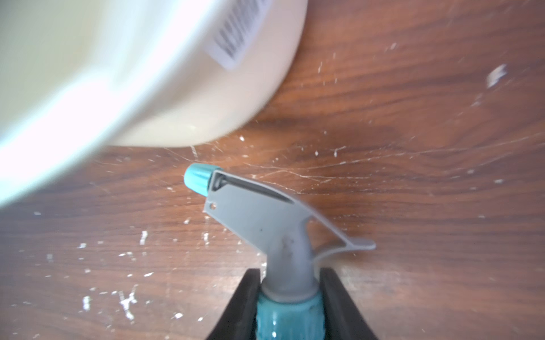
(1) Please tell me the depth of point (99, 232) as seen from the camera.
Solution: It's about 190mm away.
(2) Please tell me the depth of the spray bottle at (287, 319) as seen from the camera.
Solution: It's about 67mm away.
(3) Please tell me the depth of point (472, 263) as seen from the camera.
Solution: It's about 114mm away.
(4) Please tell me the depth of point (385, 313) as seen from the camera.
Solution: It's about 125mm away.
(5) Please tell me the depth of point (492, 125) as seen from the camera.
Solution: It's about 112mm away.
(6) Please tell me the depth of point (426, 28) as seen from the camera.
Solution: It's about 120mm away.
